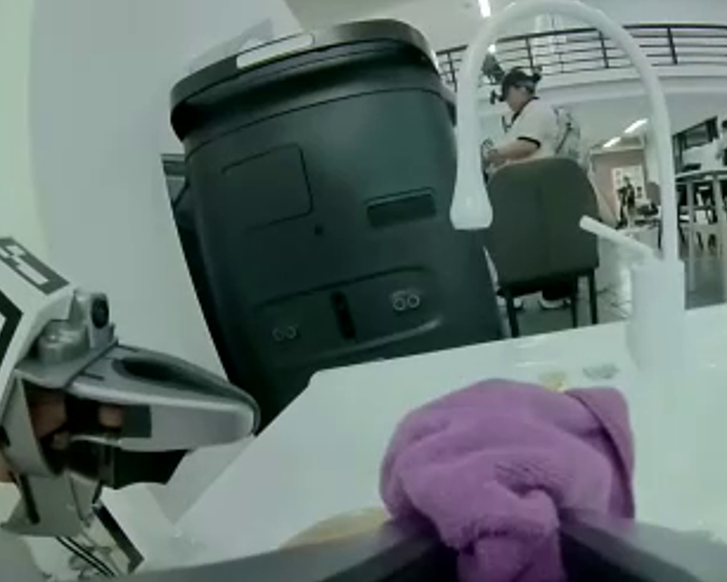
the point at (x=413, y=195) further than 30cm from cam
Reply YES or NO.
YES.
What distance separates the point at (x=595, y=57) from the camera?
~360.0cm.
Is it the point at (x=436, y=136) or the point at (x=472, y=531) that's farther from the camera?
The point at (x=436, y=136).
